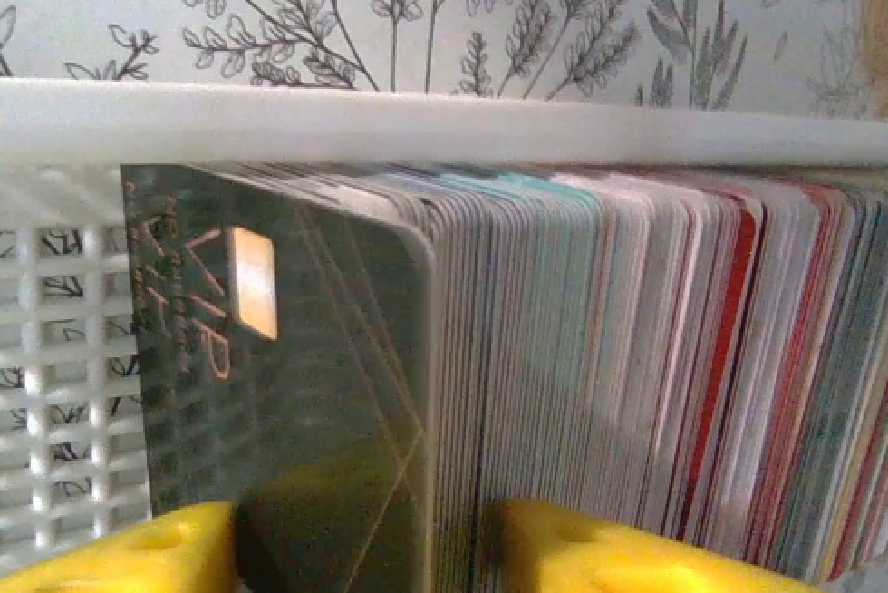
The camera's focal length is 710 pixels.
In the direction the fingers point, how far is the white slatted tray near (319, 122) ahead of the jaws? about 0.028m
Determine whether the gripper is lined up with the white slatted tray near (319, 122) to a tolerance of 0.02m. no
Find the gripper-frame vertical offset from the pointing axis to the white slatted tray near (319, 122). up: 0.048m
